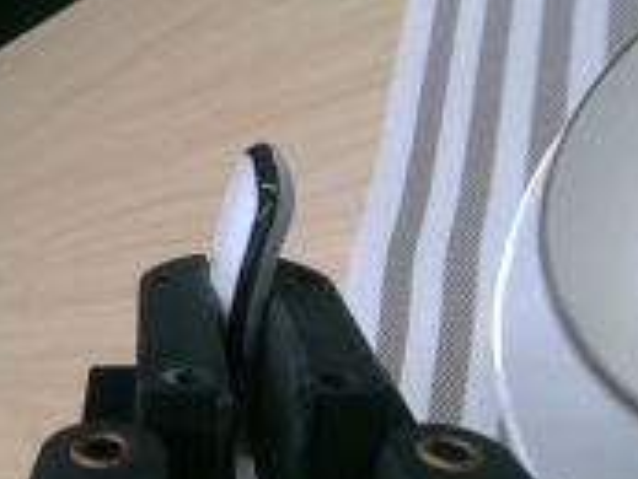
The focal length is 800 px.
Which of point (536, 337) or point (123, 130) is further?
point (123, 130)

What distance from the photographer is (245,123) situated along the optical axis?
0.391 meters

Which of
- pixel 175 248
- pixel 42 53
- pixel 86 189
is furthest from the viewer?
pixel 42 53

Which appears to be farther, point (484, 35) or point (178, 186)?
point (178, 186)

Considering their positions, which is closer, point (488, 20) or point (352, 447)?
point (352, 447)

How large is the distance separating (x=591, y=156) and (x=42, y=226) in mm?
363

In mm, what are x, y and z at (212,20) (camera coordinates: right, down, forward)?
(-63, -127, 463)

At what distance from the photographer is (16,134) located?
572 millimetres

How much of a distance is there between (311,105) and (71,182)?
0.183m

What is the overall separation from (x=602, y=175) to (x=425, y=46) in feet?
0.551

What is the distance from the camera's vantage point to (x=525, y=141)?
0.288 meters

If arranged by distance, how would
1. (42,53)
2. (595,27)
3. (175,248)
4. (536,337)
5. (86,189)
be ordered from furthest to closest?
(42,53) > (86,189) > (175,248) > (595,27) > (536,337)

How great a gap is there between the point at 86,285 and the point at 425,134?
0.196 meters

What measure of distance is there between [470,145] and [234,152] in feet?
0.411

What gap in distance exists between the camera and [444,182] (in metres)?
0.300

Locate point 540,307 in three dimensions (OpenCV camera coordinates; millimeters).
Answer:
(58, 19, 233)

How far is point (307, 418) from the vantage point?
7.5 centimetres

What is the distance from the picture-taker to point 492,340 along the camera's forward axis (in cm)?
25.7

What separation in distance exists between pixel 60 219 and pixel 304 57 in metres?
0.178

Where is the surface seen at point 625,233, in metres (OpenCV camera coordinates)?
(0.063, -0.001, 0.187)

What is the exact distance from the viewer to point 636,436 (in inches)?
8.25

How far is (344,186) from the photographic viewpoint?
12.97 inches

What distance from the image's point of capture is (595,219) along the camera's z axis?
0.604 feet
